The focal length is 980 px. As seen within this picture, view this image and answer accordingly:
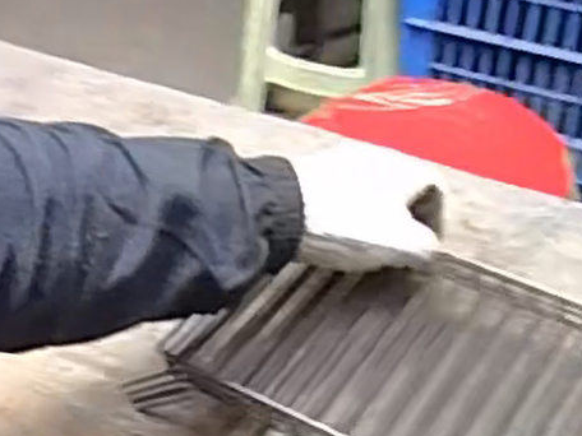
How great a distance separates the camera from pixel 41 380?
2.227 ft

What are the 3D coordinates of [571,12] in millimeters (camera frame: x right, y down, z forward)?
(411, -301, 1463)

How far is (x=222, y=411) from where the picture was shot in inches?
25.61

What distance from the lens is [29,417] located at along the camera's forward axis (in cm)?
65.1

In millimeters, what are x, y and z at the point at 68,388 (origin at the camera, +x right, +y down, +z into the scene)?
(-155, 118, 672)

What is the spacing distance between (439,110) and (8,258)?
2.715 feet

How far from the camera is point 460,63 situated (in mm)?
1562

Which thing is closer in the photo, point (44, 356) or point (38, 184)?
point (38, 184)

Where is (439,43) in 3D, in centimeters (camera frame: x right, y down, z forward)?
(23.5, -27.4, 157.2)

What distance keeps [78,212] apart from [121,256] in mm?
36

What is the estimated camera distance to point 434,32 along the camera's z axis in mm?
1565

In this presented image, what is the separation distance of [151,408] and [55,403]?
67 millimetres

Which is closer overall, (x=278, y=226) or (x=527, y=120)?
(x=278, y=226)

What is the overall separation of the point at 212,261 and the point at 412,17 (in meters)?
1.106

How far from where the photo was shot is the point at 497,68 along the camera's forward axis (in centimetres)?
154.6

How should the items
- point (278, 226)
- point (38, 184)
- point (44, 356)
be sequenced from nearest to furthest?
1. point (38, 184)
2. point (278, 226)
3. point (44, 356)

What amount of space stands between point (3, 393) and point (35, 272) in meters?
0.220

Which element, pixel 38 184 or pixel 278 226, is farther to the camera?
pixel 278 226

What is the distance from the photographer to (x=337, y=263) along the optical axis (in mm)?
630

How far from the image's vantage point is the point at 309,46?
207.2cm

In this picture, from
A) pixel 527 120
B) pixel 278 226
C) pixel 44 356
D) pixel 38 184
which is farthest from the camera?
pixel 527 120

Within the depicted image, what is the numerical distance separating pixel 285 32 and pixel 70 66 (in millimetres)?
1155

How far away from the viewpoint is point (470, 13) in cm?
152.4
